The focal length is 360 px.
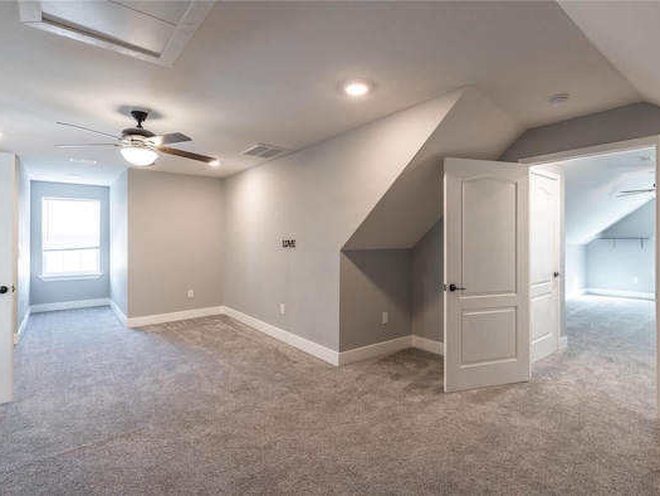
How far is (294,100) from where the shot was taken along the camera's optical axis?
290cm

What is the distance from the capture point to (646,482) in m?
2.02

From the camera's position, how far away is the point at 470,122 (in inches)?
119

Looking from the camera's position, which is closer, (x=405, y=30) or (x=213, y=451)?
(x=405, y=30)

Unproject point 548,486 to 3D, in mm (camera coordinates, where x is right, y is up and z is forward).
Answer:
(1220, -1327, 1988)

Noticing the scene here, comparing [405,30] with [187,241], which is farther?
[187,241]

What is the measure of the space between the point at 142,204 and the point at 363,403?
474 cm

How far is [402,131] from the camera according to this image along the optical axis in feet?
10.3

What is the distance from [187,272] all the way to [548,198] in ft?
18.1

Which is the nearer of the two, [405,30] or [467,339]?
[405,30]

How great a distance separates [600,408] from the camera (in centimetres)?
291

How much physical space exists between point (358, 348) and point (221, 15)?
3366 mm

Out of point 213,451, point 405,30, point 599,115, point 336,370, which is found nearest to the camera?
point 405,30

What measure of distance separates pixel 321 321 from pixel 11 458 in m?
2.73

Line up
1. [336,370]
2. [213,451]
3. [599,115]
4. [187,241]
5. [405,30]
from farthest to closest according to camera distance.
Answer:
[187,241], [336,370], [599,115], [213,451], [405,30]

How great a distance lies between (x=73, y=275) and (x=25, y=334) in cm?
219

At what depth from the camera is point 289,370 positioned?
3789 mm

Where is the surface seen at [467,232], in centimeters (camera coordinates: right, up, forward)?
(125, 14, 326)

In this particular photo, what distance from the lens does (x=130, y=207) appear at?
18.7 ft

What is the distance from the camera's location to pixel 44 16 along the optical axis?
5.77 feet

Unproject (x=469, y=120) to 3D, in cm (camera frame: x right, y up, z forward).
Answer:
(116, 106, 298)

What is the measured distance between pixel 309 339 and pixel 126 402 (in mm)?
1972

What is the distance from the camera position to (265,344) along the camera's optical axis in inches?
186
